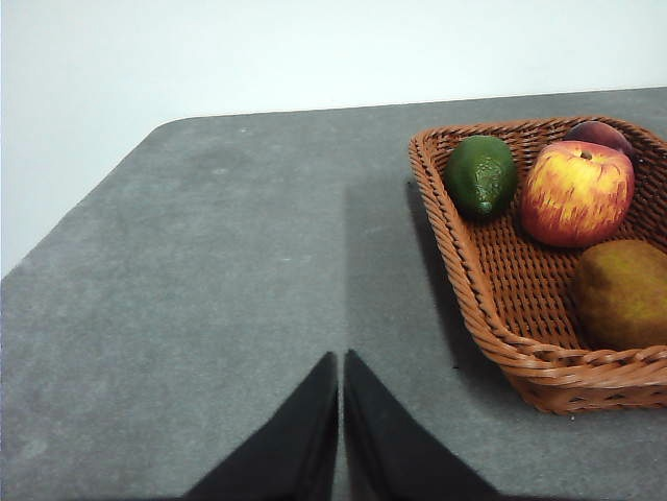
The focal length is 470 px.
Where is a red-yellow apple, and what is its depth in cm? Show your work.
Pixel: (579, 183)
Opposite edges: (562, 246), (592, 143)
Apparent size = sqrt((592 - 562)**2 + (246 - 143)**2) = 107 px
Physical size ~ 7.5 cm
Distance = focal length * physical size / apparent size = 470 * 7.5 / 107 = 32.9 cm
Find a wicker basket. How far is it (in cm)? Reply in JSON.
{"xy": [511, 281], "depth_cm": 31.7}
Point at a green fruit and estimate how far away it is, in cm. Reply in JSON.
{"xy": [480, 171], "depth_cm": 35.7}
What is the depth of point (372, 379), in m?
0.10
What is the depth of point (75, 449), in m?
0.24
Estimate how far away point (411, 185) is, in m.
0.47
